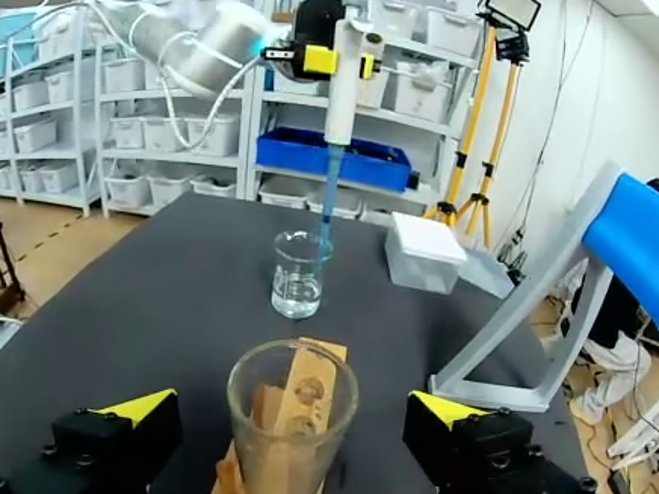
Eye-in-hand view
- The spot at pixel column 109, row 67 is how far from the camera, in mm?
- 1499 mm
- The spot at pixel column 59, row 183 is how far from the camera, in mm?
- 2024 mm
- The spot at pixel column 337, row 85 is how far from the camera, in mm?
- 260 mm
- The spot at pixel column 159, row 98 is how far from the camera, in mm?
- 2057 mm
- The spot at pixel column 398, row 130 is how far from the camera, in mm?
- 2107 mm
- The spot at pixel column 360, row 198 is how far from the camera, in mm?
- 2094 mm
